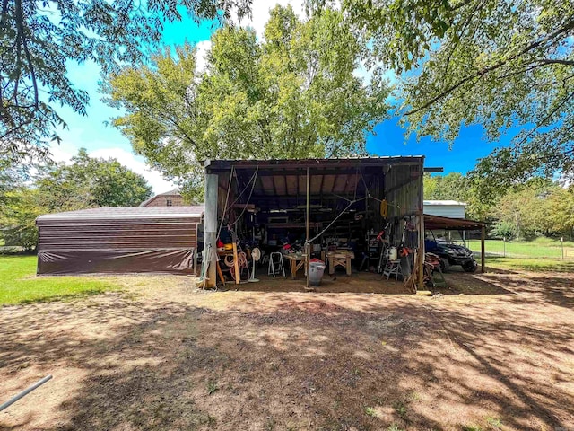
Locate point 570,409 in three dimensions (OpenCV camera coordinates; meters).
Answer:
(2.20, 1.51, 2.11)

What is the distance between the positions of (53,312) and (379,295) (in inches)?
247

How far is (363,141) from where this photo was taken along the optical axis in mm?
14016

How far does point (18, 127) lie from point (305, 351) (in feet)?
15.4

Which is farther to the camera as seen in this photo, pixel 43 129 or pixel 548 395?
pixel 43 129

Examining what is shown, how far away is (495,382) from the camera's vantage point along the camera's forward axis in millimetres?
2523

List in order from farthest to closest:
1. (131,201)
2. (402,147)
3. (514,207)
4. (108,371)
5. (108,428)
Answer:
(514,207) → (131,201) → (402,147) → (108,371) → (108,428)

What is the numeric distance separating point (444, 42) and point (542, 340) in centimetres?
676

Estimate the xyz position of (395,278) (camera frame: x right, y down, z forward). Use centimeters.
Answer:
(308, 179, 769)

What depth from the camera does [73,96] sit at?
13.1ft

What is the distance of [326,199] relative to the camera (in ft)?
36.4

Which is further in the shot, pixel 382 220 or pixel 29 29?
pixel 382 220

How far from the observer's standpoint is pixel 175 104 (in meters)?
13.4

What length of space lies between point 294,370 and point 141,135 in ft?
44.7

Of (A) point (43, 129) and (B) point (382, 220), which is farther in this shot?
(B) point (382, 220)

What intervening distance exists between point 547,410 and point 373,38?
293 inches

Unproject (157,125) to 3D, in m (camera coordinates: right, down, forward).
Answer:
(-6.33, -4.41, 13.31)

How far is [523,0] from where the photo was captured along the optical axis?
6.04 metres

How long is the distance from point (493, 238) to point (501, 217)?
137 inches

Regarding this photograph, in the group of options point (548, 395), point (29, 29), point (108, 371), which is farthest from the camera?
point (29, 29)

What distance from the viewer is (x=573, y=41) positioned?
6.65m

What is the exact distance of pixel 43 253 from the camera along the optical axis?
29.9ft

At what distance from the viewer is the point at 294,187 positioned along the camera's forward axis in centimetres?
1023
